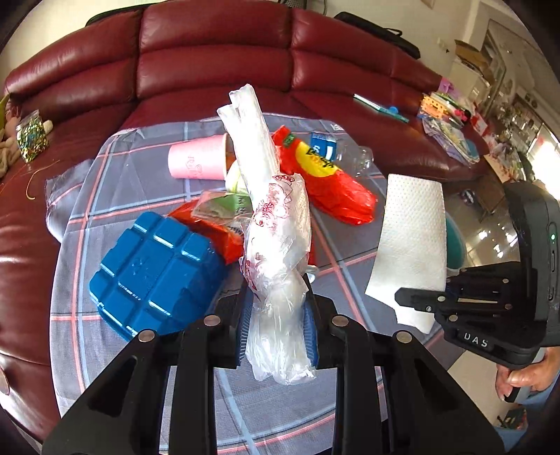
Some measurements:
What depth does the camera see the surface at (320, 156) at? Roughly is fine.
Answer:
326 millimeters
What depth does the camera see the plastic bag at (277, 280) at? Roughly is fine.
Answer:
92 millimeters
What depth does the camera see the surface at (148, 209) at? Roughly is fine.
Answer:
265 millimeters
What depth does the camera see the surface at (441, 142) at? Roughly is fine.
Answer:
869 millimeters
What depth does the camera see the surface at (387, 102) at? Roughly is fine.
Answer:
1057 millimeters
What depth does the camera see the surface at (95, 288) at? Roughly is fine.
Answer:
140 millimeters
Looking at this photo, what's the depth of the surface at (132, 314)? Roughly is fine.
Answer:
139 millimeters
